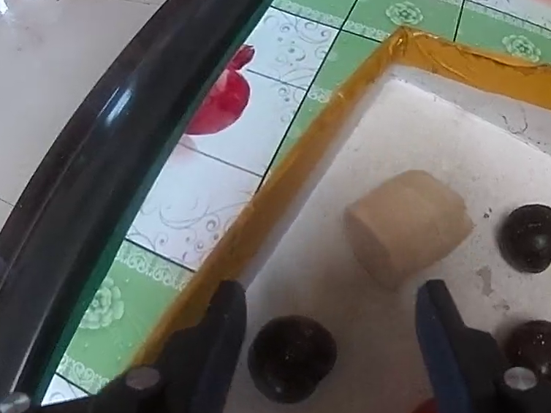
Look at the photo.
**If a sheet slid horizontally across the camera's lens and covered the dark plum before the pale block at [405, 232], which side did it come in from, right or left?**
left

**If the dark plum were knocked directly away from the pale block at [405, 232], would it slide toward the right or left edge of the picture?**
left

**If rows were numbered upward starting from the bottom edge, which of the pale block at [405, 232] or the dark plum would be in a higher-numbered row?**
the pale block

